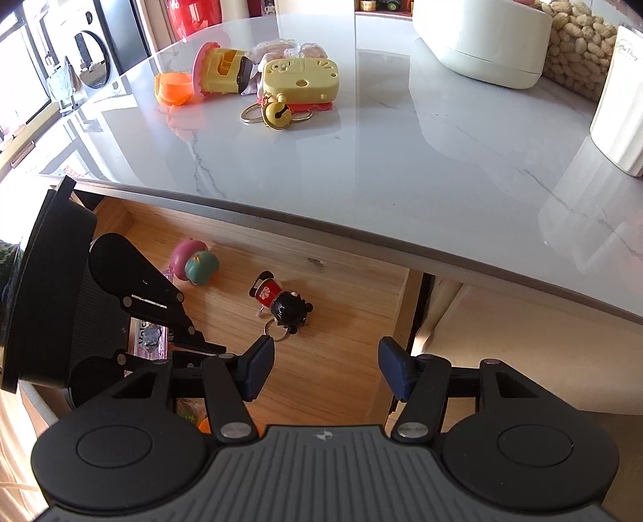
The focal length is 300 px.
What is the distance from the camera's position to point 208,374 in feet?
0.262

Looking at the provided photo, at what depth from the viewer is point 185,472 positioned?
0.043 m

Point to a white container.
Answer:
(482, 44)

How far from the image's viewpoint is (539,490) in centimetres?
3.2

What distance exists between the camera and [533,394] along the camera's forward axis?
0.063 m

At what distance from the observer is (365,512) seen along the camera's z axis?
3.7 centimetres

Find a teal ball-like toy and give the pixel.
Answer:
(197, 265)

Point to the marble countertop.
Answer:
[442, 161]

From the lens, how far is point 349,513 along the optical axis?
3.7 cm

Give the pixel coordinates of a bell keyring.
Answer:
(277, 115)

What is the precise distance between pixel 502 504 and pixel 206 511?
50 millimetres

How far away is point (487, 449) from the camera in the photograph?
0.047m

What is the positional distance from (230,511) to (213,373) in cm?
5.0

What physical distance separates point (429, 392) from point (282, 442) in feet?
0.133

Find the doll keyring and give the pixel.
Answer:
[283, 303]

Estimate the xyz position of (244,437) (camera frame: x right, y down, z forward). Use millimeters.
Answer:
(-17, 34, 55)

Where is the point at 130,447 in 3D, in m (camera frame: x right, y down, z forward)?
(-0.042, 0.036, 0.045)

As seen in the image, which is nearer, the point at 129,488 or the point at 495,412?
the point at 129,488

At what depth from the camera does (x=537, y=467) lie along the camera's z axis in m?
0.039

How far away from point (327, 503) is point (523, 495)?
0.035 m
